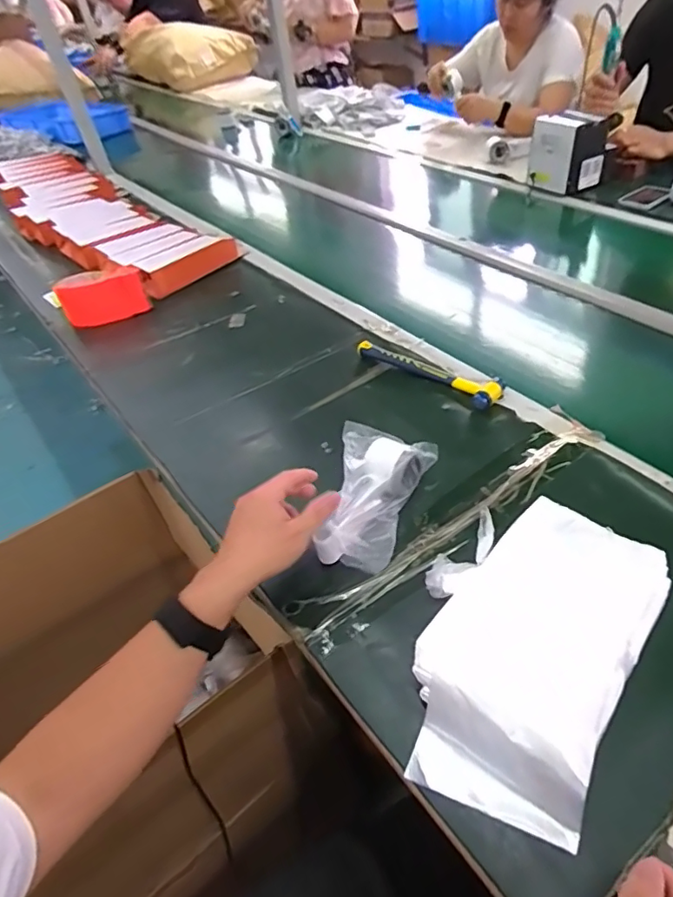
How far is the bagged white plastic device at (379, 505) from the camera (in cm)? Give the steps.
Edges: (391, 435), (356, 569)
Real size across the view: about 15.4 cm
Apparent size = sqrt((391 - 356)^2 + (569 - 435)^2) = 138 px
Focal length: about 530 px
Distance from the camera = focal length * real size / apparent size = 530 * 15.4 / 138 = 59.1 cm
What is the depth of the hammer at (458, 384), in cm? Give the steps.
Edges: (357, 351), (502, 397)
Real size across the view: about 22.4 cm
Apparent size = sqrt((502 - 357)^2 + (397 - 351)^2) = 152 px
Distance from the camera = focal length * real size / apparent size = 530 * 22.4 / 152 = 78.1 cm
